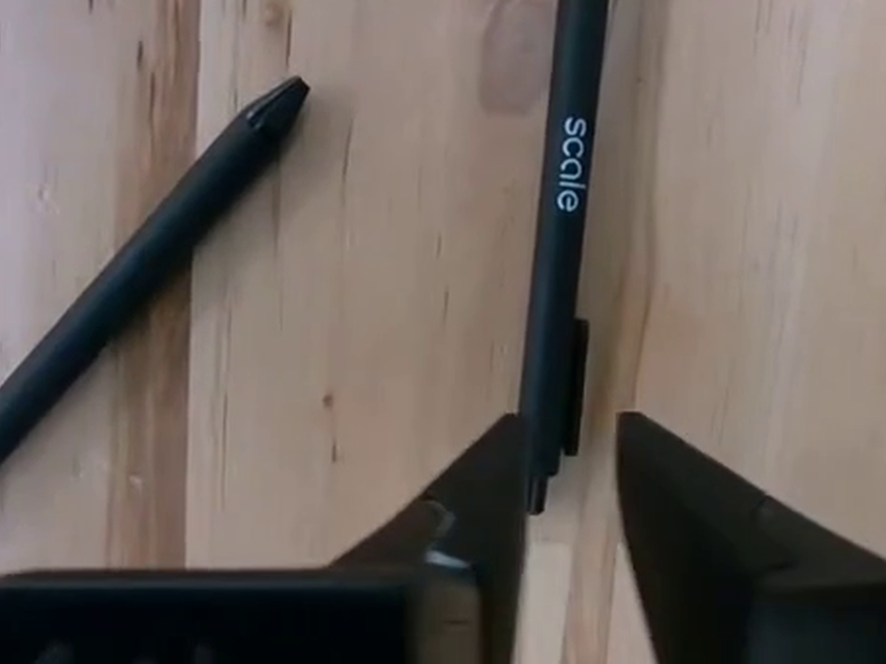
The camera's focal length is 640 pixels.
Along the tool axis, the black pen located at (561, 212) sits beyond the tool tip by 2.5 cm.
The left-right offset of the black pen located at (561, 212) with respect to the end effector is 0.3 cm to the left.
